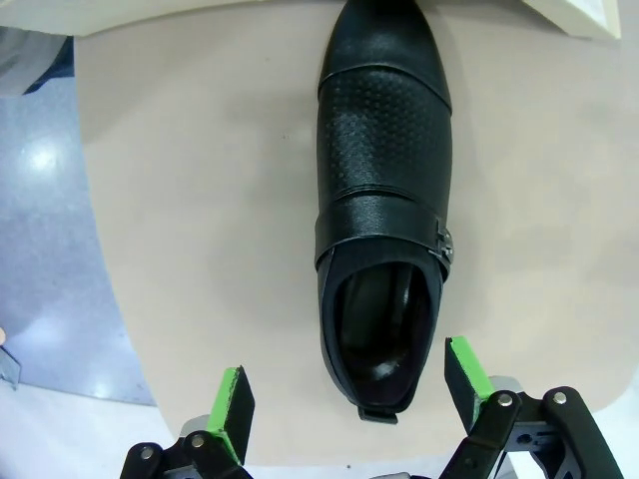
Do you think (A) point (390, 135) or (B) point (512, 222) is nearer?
(A) point (390, 135)

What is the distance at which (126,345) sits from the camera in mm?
1384

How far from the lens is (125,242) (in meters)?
0.266

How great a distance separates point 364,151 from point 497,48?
0.468 feet

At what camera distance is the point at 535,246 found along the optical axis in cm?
27.1

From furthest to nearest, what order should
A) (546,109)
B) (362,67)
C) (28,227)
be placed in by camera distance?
(28,227) > (546,109) > (362,67)

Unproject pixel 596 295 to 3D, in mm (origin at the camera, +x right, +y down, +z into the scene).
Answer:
(273, 37, 293)

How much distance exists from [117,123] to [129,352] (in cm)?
146.6

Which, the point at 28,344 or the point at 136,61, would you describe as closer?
the point at 136,61

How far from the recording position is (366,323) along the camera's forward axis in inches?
9.93

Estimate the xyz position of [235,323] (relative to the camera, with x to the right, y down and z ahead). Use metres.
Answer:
(-0.077, 0.054, 0.295)

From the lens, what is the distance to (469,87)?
0.223m

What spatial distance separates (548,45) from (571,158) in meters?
0.094

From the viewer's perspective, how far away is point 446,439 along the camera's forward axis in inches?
14.46

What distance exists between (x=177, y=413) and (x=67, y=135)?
1232 mm

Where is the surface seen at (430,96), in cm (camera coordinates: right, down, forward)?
(6.2, -9.8, 19.5)

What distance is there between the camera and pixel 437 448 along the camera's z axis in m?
0.374

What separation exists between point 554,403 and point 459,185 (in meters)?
0.197

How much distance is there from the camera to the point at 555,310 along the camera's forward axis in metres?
0.298

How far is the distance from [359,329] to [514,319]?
0.516 feet

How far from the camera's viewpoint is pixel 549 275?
283 millimetres

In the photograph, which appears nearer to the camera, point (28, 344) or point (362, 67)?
point (362, 67)

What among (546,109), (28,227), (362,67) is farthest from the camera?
(28,227)
